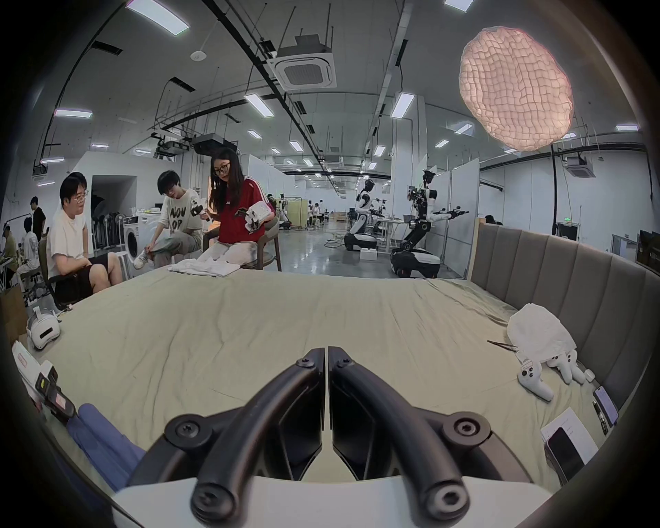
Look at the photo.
Query: Depth ordering question: the surface at (467, 117) in front of the surface at (338, 151) relative to the camera? Reply YES or NO.
Result: YES
Query: Which is the more distant of the surface at (399, 248) and the surface at (406, 204)?
Result: surface at (406, 204)
Query: Tell me which of the surface at (326, 151) and the surface at (297, 343) is more distant from the lens.
Result: surface at (326, 151)
Query: What's the depth of the surface at (363, 265) in this frame? [feet] Round it.
Result: 10
Query: Roughly how far is the surface at (399, 248) from the surface at (338, 151) in the actual scene? [feet] Round it.
Result: 21
